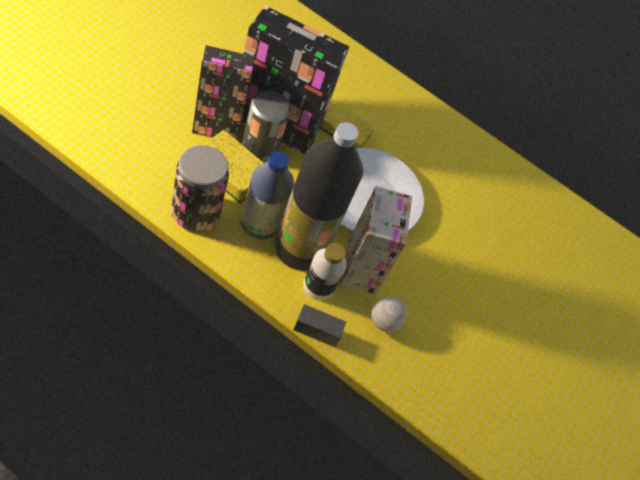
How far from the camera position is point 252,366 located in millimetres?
575

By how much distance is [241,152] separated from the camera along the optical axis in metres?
1.346

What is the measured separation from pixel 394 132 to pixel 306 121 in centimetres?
21.9

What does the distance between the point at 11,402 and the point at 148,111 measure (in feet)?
1.764

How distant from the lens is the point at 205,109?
1331mm

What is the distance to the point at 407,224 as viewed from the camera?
1182 mm

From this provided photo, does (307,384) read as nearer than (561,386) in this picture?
Yes

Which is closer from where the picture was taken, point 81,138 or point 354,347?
point 354,347

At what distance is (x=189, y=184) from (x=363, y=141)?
1.280ft

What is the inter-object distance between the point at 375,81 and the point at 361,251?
0.487 meters

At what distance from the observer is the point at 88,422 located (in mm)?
992

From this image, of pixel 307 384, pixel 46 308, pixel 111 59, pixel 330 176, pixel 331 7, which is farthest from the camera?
pixel 331 7

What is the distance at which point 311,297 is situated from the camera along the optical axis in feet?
4.170

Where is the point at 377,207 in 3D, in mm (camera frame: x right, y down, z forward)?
(86, -49, 1186)

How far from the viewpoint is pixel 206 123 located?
4.467 ft

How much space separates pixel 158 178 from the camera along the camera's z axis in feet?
4.344

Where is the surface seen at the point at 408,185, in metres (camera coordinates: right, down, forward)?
(0.159, -0.098, 1.419)
